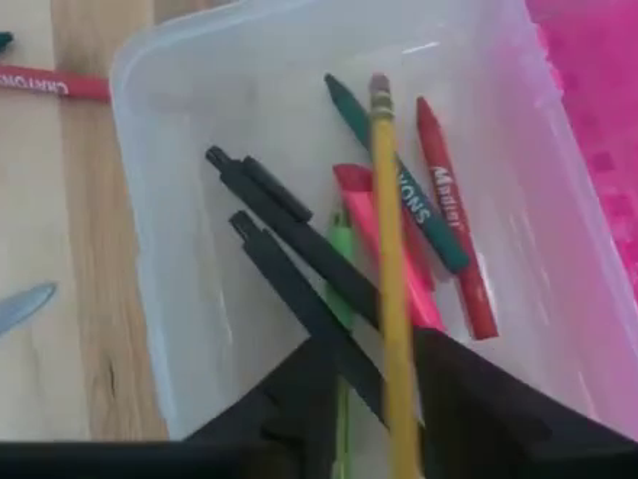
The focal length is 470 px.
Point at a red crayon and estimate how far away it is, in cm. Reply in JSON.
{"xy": [474, 298], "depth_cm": 15.8}
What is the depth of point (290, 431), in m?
0.061
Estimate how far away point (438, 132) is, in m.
0.170
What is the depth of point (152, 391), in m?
0.168
